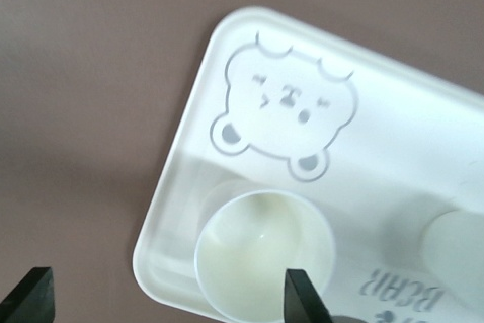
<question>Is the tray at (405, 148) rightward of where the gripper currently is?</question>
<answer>yes</answer>
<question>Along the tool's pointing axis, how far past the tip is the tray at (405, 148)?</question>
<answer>139 mm from the fingertips.</answer>
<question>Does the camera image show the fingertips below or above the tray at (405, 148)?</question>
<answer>In the camera image, the fingertips are below the tray at (405, 148).</answer>
